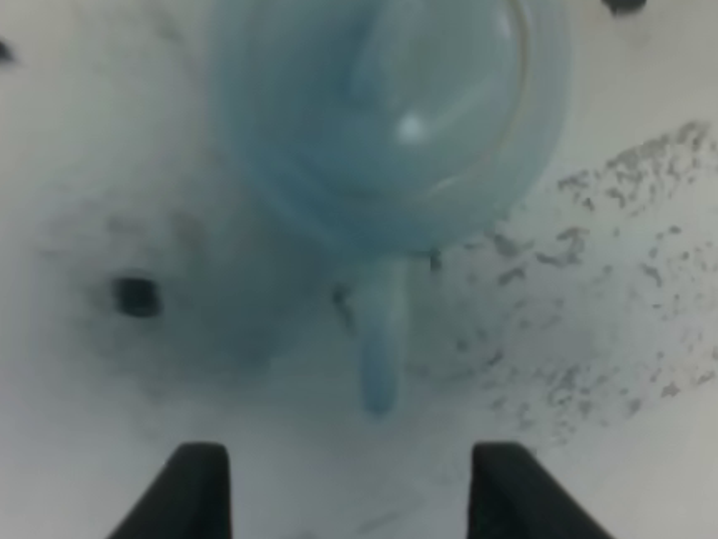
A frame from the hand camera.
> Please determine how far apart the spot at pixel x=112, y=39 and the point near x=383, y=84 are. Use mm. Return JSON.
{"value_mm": 67}
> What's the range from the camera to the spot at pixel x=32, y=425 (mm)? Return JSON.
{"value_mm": 255}
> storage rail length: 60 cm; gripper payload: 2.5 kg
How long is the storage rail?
The storage rail is 60 cm long.
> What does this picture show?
A blurry wrist-camera view of a pale blue, round object with a thin protruding part, above a light, speckled surface, with two dark gripper tips at the bottom.
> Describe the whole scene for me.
A translucent, pale blue rounded object with a narrow stem-like part sits over a whitish surface with dark specks and a few black spots. Two dark gripper fingers poke in at the bottom edge. The image is fairly blurry.
